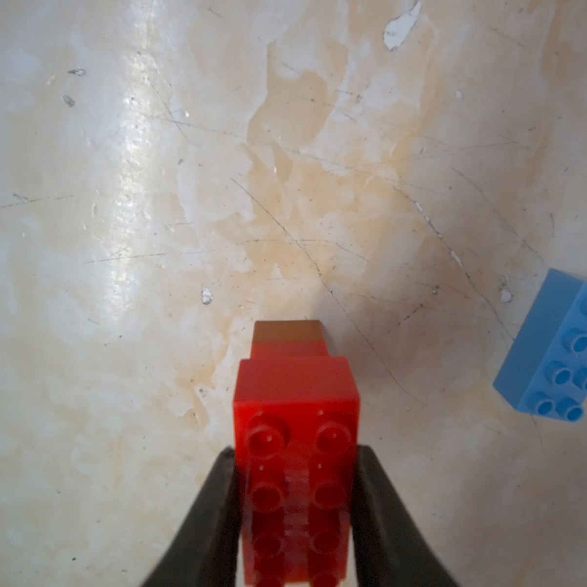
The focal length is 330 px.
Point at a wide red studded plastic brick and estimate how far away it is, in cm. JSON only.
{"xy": [287, 530], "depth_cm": 8.5}
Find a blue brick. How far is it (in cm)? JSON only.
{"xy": [580, 316], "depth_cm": 14.6}
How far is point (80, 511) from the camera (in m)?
0.192
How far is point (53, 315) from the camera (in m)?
0.152
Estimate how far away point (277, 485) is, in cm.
7.9
